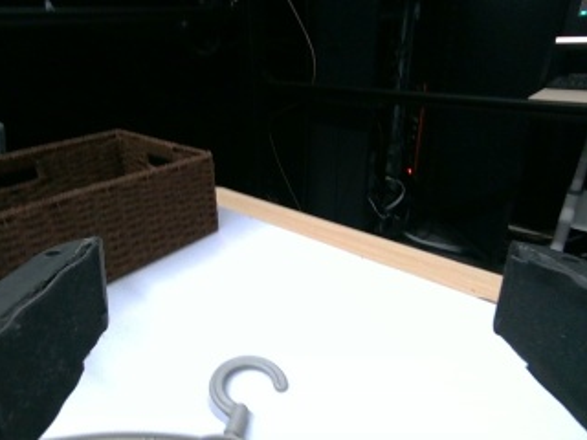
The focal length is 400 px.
Question: Hey, which is nearer the camera, the point at (x=441, y=351) or the point at (x=358, y=162)?
Answer: the point at (x=441, y=351)

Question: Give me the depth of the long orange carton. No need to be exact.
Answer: I don't see any long orange carton in this image.

